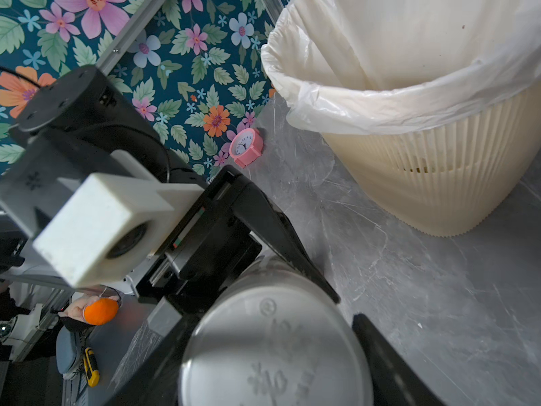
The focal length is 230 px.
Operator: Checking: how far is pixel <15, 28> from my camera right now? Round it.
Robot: approximately 44 centimetres
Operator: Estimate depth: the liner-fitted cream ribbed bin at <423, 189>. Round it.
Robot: approximately 23 centimetres
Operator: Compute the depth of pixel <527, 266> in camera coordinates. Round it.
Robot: approximately 29 centimetres
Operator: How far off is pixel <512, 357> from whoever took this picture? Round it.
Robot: approximately 26 centimetres
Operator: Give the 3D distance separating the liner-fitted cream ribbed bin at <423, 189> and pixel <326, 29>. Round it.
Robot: approximately 21 centimetres
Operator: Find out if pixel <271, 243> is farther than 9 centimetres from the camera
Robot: yes
